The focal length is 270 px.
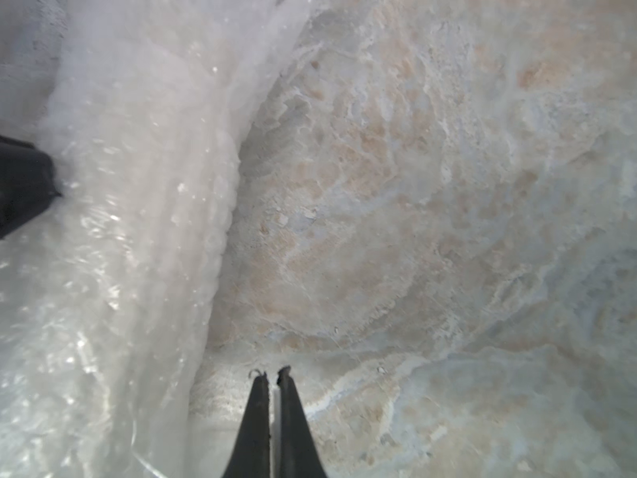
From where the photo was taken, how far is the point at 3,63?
132 millimetres

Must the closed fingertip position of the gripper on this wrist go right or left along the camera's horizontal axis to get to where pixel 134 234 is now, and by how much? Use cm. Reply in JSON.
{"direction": "left", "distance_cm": 4.9}

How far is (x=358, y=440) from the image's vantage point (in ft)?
0.521

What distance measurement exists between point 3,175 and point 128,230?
0.112 feet

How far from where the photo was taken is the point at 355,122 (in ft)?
0.550

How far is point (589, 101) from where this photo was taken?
7.89 inches

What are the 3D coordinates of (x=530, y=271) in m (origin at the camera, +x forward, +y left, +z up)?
(0.184, -0.130, -0.019)

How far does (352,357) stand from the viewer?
16.0 cm

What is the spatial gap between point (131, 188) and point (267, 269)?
0.084 m

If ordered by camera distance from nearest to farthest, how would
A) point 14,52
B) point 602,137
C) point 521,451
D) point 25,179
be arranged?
1. point 25,179
2. point 14,52
3. point 521,451
4. point 602,137

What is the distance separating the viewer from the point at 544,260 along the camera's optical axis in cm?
18.6

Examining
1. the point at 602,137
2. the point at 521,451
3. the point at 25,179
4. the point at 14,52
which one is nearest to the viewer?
the point at 25,179

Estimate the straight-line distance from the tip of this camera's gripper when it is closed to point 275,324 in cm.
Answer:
5.9

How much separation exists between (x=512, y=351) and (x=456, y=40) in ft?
0.606

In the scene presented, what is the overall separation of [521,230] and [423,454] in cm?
14.1

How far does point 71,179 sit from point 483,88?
8.82 inches

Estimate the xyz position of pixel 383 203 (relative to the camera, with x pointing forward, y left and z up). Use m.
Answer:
(0.168, -0.038, 0.020)

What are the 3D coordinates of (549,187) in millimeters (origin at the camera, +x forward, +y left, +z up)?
(189, -145, 31)

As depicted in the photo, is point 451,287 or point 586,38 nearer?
point 451,287

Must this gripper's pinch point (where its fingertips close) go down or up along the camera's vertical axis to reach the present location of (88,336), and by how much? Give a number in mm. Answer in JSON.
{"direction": "up", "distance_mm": 23}

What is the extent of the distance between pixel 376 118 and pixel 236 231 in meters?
0.107

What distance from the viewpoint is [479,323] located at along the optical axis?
0.576ft

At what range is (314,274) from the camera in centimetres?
15.7

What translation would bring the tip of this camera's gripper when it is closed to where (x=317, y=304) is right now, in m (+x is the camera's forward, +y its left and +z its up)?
(0.063, -0.010, 0.015)

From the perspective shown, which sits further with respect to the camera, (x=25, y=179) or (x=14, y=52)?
(x=14, y=52)

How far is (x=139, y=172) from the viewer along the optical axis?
81 mm

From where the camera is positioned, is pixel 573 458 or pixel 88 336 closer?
pixel 88 336
